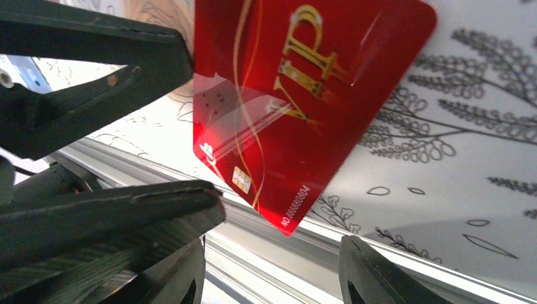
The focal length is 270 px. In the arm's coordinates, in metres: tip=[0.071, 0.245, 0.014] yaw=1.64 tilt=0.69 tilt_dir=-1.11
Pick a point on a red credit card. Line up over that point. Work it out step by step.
Red credit card: at (303, 63)
Where the gripper would land: (290, 233)
Gap right in the picture ≈ 0.001 m
Gap up in the picture ≈ 0.064 m
Picture right, in the arm's axes = (cos(yaw), sin(yaw)) = (cos(1.64), sin(1.64)) = (-0.069, 0.998)
Picture up, in the arm's axes = (-sin(yaw), cos(yaw)) = (-0.998, -0.069)
Move = gap right × picture right + gap up × picture up = 0.001 × (-0.069, 0.998) + 0.064 × (-0.998, -0.069) = (-0.064, -0.003) m
Goal = tip + move = (0.071, 0.245) + (-0.064, -0.003) = (0.007, 0.242) m
Length of the move = √((-0.064)² + (-0.003)²) = 0.064 m
Lined up before moving (within 0.02 m)? 0.064 ≥ 0.02, so no
